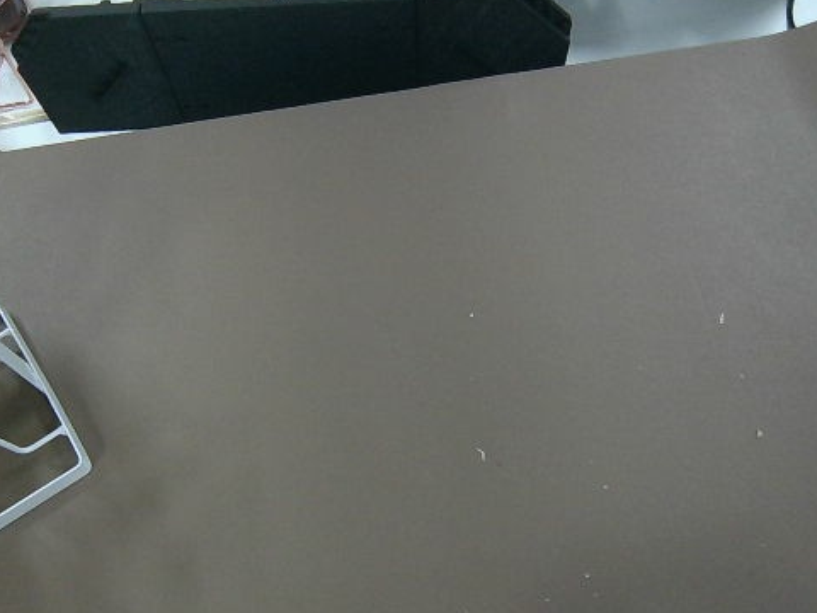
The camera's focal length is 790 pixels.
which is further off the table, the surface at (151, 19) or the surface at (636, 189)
The surface at (151, 19).
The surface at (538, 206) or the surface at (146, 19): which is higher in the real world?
The surface at (146, 19).
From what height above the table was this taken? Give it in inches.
17 inches.
